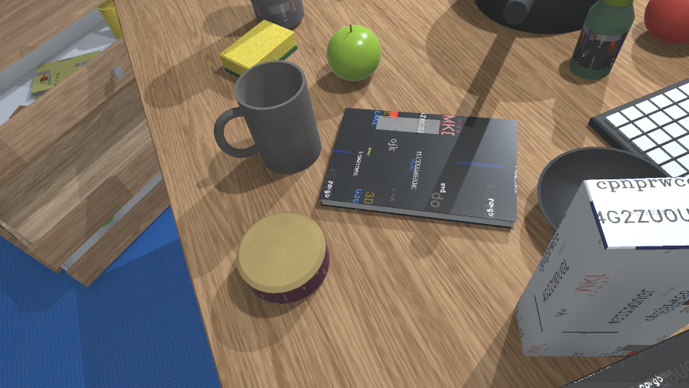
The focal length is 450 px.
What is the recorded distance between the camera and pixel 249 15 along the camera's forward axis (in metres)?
0.702

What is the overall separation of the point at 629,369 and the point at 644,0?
597 mm

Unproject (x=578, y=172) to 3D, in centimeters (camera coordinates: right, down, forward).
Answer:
(23.7, -2.2, 45.1)

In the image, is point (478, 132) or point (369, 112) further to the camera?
point (369, 112)

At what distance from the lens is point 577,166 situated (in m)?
0.451

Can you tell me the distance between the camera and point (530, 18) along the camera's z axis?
584 millimetres

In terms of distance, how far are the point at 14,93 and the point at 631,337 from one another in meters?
1.425

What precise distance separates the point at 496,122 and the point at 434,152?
81mm

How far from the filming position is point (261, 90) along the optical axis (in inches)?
19.21

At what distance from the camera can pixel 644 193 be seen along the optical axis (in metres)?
0.230

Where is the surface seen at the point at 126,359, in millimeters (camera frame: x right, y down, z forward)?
(-606, 460, 1238)

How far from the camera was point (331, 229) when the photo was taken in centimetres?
45.9

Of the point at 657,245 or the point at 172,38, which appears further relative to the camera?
the point at 172,38

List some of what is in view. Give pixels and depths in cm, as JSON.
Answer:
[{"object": "book", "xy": [424, 166], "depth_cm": 47.4}, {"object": "can", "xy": [283, 257], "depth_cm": 40.7}, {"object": "box", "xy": [611, 272], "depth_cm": 23.6}, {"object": "mug", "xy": [277, 125], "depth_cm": 44.4}]

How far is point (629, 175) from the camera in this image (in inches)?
17.31

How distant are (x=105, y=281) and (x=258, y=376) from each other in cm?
121.6

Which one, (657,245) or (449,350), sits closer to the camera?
(657,245)

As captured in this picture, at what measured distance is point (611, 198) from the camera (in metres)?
0.230
